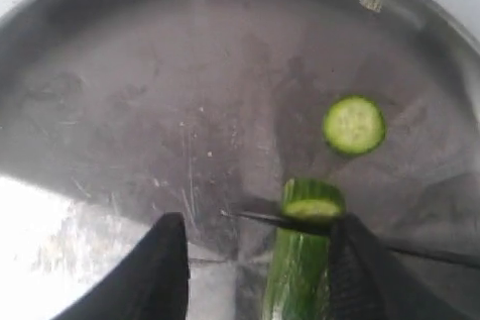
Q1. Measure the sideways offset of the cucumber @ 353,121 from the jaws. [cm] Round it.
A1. Roughly 4 cm right for the cucumber @ 353,121.

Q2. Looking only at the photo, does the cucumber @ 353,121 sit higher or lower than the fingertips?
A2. In the photo, the cucumber @ 353,121 appears higher than the fingertips.

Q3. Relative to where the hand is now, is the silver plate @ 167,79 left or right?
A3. I'd say left.

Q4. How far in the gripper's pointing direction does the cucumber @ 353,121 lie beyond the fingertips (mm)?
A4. About 86 mm along the axis.

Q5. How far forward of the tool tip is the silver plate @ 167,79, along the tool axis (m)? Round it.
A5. Approx. 0.10 m.

